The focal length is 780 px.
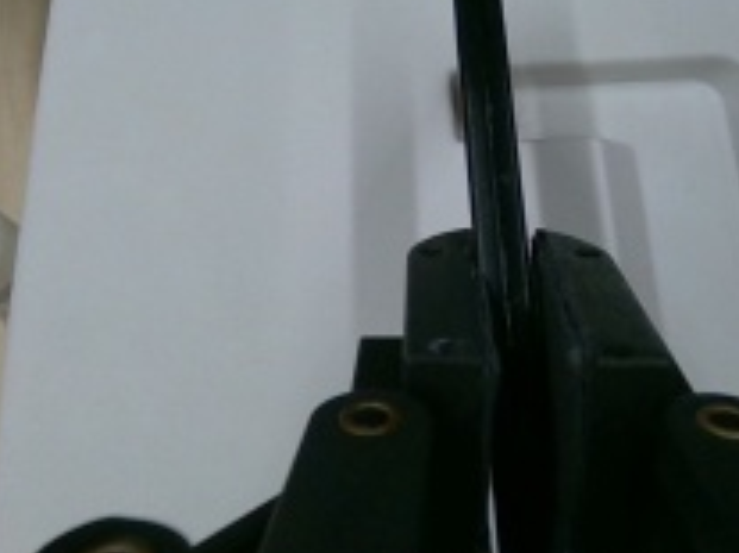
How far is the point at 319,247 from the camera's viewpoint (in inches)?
5.31

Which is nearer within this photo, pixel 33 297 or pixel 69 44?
pixel 33 297

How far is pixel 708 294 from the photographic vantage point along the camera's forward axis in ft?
0.448

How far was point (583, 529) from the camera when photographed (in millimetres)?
74

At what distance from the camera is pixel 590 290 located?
0.273 feet

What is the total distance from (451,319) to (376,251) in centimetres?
5.5

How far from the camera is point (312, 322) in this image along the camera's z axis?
4.99 inches

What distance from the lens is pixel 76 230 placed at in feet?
0.455

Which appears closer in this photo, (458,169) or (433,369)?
(433,369)

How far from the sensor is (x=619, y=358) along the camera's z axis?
7.0cm

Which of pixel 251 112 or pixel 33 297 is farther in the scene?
pixel 251 112

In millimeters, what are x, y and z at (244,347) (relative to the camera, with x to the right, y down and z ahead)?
(-19, 11, 125)

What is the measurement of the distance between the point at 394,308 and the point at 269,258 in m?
0.024

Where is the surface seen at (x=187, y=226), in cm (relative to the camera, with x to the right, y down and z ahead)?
(-3.2, -0.9, 13.8)

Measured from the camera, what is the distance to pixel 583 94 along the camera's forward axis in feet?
0.504

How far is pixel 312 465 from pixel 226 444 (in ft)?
0.178

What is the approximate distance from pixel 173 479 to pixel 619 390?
0.223 feet

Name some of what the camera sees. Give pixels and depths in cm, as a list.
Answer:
- black handle (487, 90): 10.6 cm
